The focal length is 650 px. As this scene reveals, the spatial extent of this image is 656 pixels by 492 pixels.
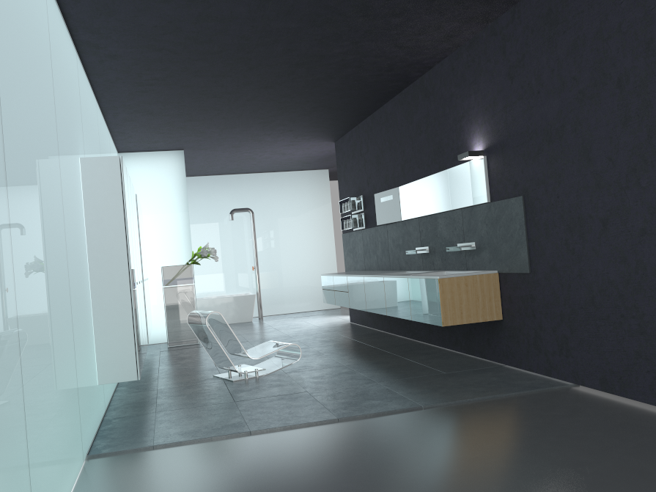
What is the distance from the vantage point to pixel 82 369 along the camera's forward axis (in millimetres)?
5291

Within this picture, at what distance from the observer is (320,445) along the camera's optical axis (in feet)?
16.2

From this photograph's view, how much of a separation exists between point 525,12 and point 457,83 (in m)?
1.60

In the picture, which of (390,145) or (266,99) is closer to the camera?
(266,99)

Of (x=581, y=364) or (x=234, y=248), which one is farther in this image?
(x=234, y=248)

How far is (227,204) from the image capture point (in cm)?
1689

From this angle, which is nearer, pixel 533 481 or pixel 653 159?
pixel 533 481

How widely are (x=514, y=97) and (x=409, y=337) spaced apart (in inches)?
184

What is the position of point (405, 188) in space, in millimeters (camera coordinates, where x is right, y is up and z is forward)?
(1174, 875, 9845)

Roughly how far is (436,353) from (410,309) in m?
0.95

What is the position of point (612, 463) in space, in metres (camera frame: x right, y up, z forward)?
(1.76, -1.34, 4.03)

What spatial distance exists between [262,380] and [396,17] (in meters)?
4.34

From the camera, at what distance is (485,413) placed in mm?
5471

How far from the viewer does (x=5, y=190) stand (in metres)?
3.15

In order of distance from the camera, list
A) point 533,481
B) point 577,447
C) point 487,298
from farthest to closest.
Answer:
point 487,298, point 577,447, point 533,481

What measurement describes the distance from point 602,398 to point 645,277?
118 cm

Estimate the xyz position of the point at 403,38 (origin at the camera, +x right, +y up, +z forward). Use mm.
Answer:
(852, 2343, 7359)

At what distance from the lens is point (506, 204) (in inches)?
279

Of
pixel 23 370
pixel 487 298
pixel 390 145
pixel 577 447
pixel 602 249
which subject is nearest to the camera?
pixel 23 370

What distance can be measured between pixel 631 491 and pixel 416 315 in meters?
4.41

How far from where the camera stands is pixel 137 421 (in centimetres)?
613

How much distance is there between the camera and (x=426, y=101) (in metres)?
8.93

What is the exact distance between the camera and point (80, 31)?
629 cm
